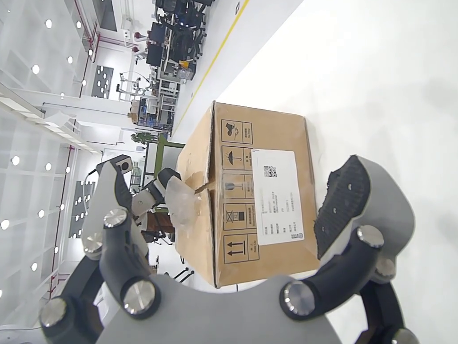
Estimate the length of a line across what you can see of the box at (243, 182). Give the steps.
True size ≈ 23.4 cm
Opposite edges: (241, 106), (247, 280)
Apparent size = √((247 − 241)² + (280 − 106)²) = 174 px
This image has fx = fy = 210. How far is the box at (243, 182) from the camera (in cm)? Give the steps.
Distance = focal length × true size / apparent size = 210 × 23.4 / 174 = 28.2 cm
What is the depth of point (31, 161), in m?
4.994
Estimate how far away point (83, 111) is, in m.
5.319
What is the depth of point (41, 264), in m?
5.225
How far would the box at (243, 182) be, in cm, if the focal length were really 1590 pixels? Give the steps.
Distance = focal length × true size / apparent size = 1590 × 23.4 / 174 = 213.8 cm
